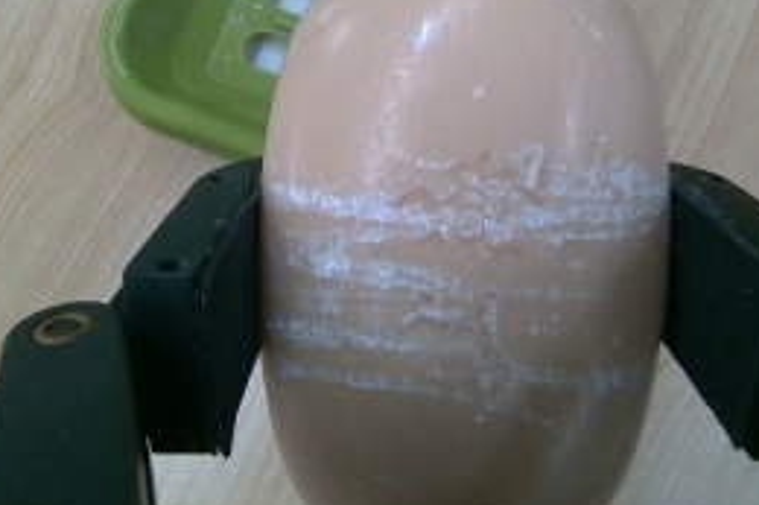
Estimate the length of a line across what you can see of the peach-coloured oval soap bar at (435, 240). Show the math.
Actual size ≈ 5.1 cm
Edges: (264, 240), (667, 240)
Size in pixels = 667 - 264 = 403 px
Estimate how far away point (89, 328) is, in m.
0.068
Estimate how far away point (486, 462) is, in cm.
7.4
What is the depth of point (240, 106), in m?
0.168
